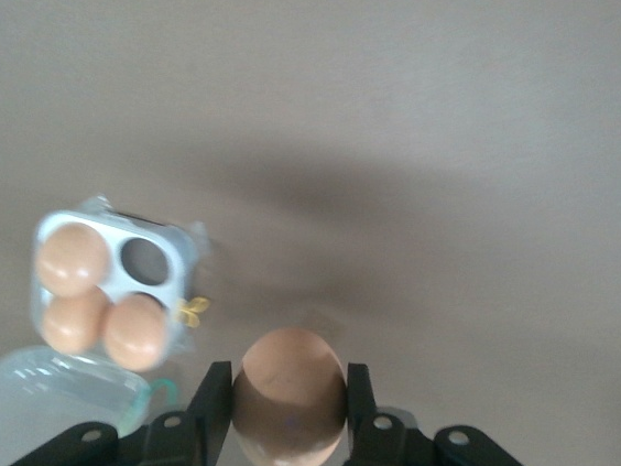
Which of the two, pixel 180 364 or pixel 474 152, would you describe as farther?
pixel 180 364

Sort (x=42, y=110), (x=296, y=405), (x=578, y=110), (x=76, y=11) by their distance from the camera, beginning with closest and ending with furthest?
(x=296, y=405)
(x=578, y=110)
(x=76, y=11)
(x=42, y=110)

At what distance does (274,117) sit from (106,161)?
0.425ft

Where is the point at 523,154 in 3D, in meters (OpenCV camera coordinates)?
(0.133, -0.049, 0.261)

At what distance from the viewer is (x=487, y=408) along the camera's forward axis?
301 millimetres

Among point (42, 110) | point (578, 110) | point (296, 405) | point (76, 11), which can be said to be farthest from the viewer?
point (42, 110)

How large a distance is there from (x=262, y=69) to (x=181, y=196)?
0.343 ft

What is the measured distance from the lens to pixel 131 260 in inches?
11.76

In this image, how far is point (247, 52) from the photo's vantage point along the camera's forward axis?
0.276m

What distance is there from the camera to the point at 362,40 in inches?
10.34

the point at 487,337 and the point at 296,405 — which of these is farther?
the point at 487,337

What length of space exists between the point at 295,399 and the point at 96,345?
22.0 cm

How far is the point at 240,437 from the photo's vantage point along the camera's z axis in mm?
144

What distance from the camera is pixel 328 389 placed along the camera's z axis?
14.6 centimetres

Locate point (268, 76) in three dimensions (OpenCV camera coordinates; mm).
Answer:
(-27, -102, 277)

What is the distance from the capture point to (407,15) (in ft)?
0.838

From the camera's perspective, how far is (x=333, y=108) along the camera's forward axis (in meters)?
0.275

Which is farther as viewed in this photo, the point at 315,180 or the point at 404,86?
the point at 315,180

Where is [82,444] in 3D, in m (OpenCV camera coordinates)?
(-0.056, 0.052, 0.105)

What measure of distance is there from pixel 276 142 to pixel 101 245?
135 mm

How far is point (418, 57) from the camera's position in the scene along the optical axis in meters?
0.259

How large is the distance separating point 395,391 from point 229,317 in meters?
0.134

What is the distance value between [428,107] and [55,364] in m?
0.315
